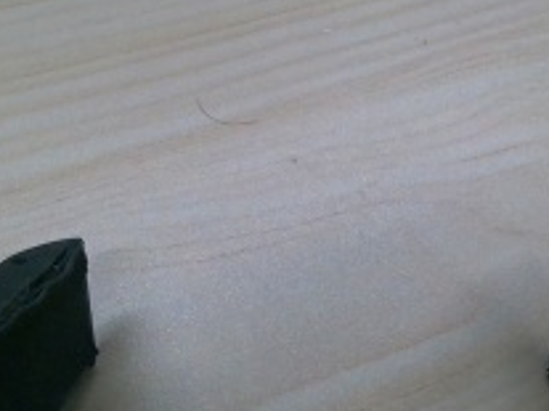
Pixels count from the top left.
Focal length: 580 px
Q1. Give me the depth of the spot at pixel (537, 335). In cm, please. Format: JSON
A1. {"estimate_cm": 10.0}

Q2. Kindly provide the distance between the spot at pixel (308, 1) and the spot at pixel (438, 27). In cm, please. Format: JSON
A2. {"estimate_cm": 3.2}

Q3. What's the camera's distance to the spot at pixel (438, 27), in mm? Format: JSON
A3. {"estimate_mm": 141}

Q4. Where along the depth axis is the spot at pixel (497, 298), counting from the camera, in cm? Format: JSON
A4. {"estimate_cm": 10.4}

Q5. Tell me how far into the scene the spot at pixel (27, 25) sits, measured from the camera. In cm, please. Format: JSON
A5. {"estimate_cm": 14.2}

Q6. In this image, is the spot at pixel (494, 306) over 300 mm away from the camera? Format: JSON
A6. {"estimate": false}

